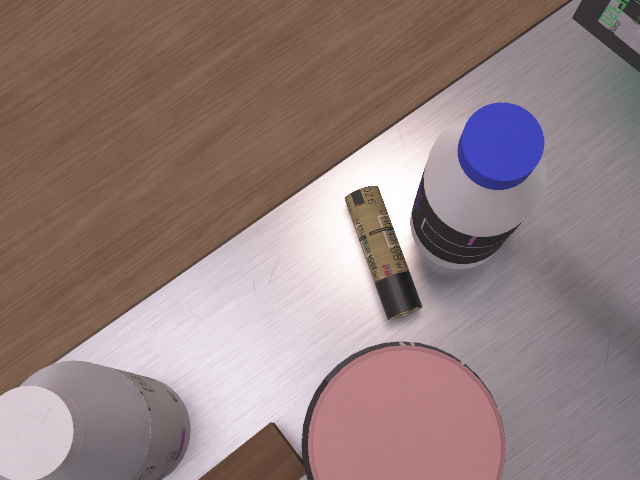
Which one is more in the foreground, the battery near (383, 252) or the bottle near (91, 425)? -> the bottle
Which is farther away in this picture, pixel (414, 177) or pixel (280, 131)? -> pixel (280, 131)
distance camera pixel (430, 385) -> 13.6 in
